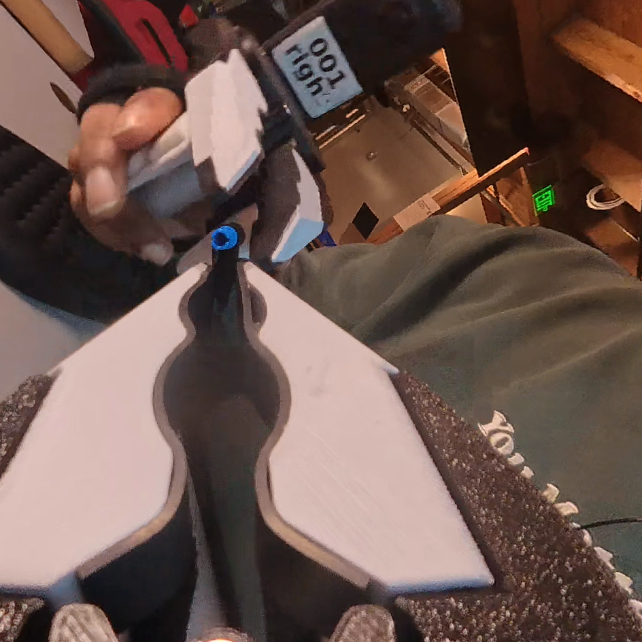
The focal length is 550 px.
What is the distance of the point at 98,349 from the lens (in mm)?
97

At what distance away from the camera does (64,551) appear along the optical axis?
6.3 cm

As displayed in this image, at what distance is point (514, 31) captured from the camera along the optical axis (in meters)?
4.624

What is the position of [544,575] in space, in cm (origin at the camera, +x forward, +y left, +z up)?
(7.0, -2.6, -3.0)

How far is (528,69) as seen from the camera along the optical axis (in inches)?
192.22

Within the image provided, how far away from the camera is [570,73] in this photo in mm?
5009

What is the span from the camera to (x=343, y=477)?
0.079 meters

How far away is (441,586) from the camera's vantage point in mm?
67

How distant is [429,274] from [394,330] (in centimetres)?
5.0

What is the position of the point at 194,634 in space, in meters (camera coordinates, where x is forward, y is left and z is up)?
(0.245, 0.060, -0.146)

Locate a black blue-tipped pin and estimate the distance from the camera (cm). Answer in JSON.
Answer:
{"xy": [222, 241], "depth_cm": 14.1}

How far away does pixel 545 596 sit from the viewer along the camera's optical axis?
2.65 inches
